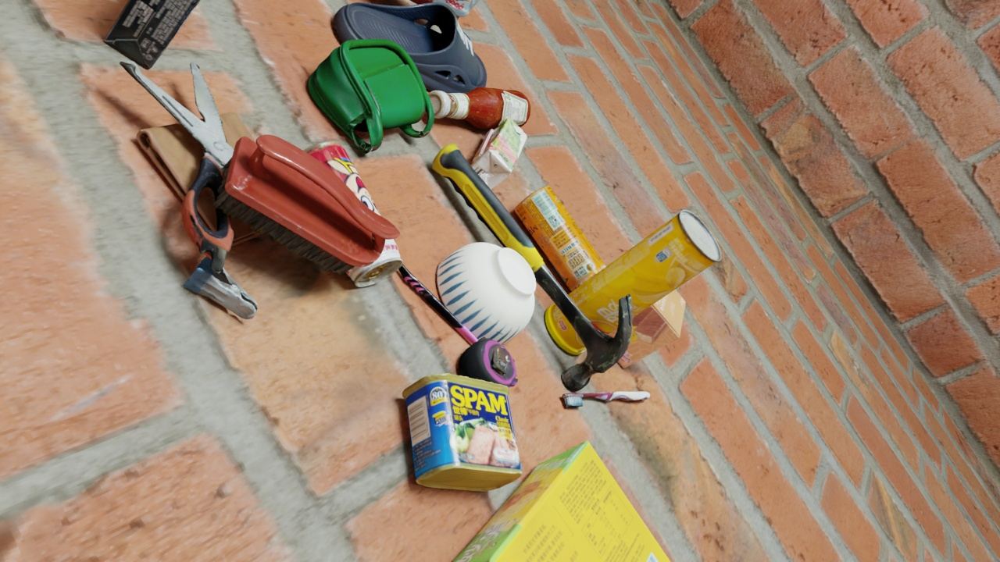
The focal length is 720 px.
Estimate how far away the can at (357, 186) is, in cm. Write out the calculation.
Opposite edges: (329, 142), (374, 284)
Real span across the line of sight: about 14.0 cm
Apparent span = sqrt((374 - 329)^2 + (284 - 142)^2) = 149 px
Depth = focal length * real span / apparent span = 720 * 14.0 / 149 = 67.7 cm
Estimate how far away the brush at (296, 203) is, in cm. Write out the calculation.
Opposite edges: (234, 146), (396, 237)
Real span across the line of sight: about 15.0 cm
Apparent span = sqrt((396 - 234)^2 + (237 - 146)^2) = 186 px
Depth = focal length * real span / apparent span = 720 * 15.0 / 186 = 58.1 cm
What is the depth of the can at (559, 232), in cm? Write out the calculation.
Opposite edges: (528, 195), (588, 279)
Real span across the line of sight: about 13.7 cm
Apparent span = sqrt((588 - 528)^2 + (279 - 195)^2) = 103 px
Depth = focal length * real span / apparent span = 720 * 13.7 / 103 = 95.8 cm
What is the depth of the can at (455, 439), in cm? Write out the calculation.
Opposite edges: (408, 431), (514, 431)
Real span across the line of sight: about 9.3 cm
Apparent span = 514 - 408 = 106 px
Depth = focal length * real span / apparent span = 720 * 9.3 / 106 = 63.2 cm
